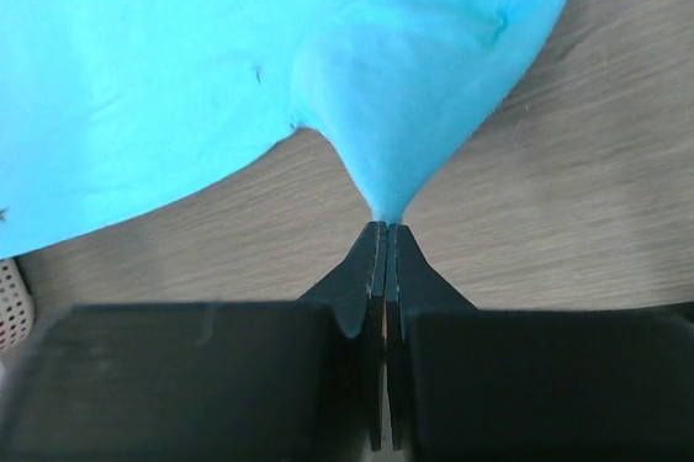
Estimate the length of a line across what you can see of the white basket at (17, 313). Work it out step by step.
Physical span ≈ 8.8 cm
Opposite edges: (17, 269), (17, 344)
Span in the image = 344 − 269 = 75 px
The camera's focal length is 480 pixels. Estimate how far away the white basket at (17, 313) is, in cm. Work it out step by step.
Depth = focal length × physical span ÷ span in the image = 480 × 8.8 ÷ 75 = 56.3 cm
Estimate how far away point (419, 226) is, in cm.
31.6
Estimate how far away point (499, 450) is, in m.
0.029
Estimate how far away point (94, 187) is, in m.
0.462
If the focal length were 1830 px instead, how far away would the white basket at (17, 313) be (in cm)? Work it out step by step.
Depth = focal length × physical span ÷ span in the image = 1830 × 8.8 ÷ 75 = 214.7 cm
